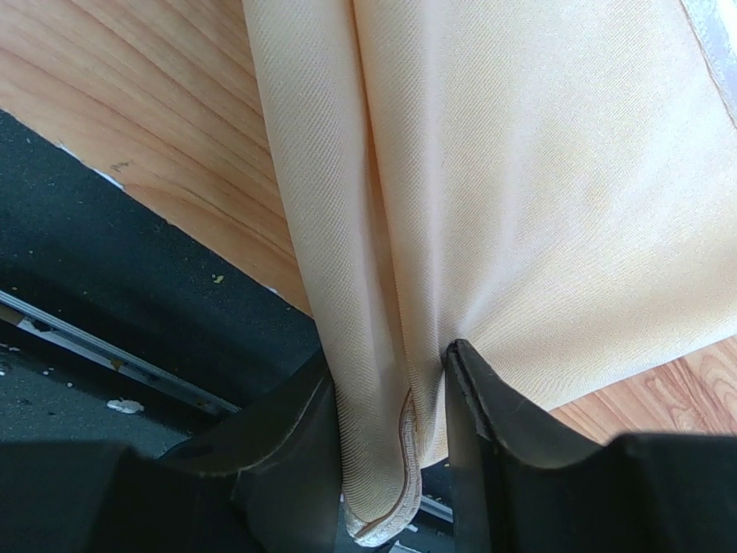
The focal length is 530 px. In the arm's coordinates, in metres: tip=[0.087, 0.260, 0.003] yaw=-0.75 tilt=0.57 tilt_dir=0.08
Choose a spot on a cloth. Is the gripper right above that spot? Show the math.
Cloth: at (541, 211)
Spot straight below the gripper: (392, 353)
Error right in the picture ≈ 0.040 m
Error up in the picture ≈ 0.037 m
Picture right, in the arm's axes = (cos(yaw), sin(yaw)) = (cos(-0.75), sin(-0.75)) = (0.732, -0.682)
Picture up, in the arm's axes = (-sin(yaw), cos(yaw)) = (0.682, 0.732)
Move = error right × picture right + error up × picture up = 0.040 × (0.732, -0.682) + 0.037 × (0.682, 0.732) = (0.055, 0.000) m
Goal = tip + move = (0.087, 0.260) + (0.055, 0.000) = (0.142, 0.260) m
Length of the move = √(0.055² + 0.000²) = 0.055 m
Lined up (within 0.02 m)? 0.055 ≥ 0.02, so no
